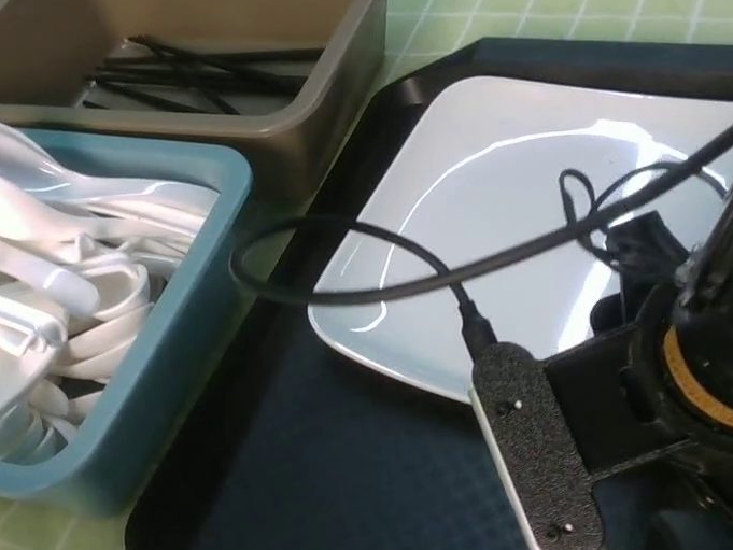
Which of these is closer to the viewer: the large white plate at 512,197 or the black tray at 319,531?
black tray
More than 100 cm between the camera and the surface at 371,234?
No.
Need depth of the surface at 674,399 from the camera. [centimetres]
32.1
